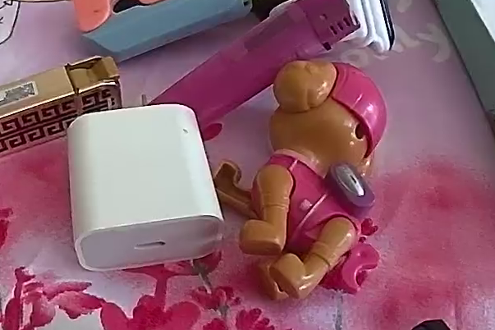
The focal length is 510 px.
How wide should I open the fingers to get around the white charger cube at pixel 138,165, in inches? 1.5in.
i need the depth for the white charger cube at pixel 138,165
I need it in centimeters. 14.1cm.
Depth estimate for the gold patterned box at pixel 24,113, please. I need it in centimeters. 16.1cm.
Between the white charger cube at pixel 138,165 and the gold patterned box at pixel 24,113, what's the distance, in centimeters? 4.9cm.
